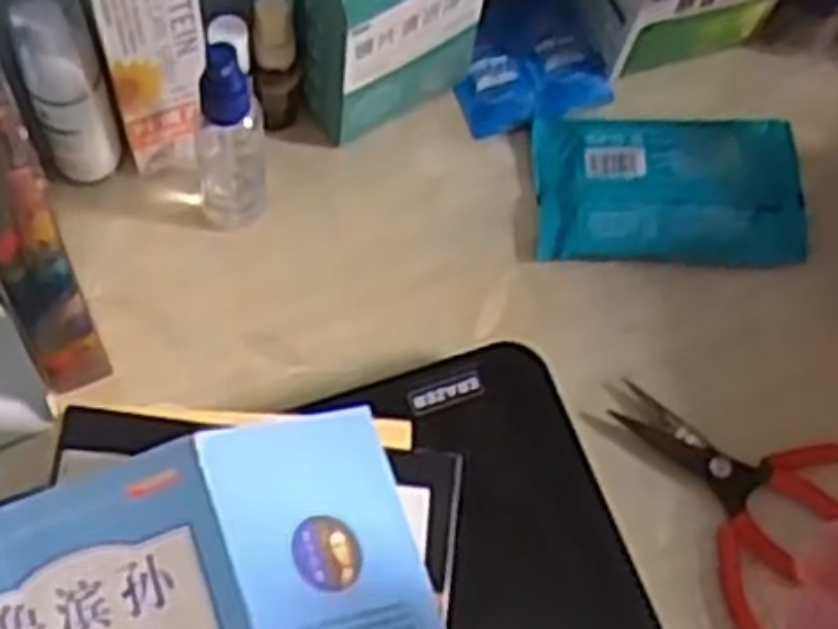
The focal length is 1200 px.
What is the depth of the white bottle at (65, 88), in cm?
55.7
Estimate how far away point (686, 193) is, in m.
0.596
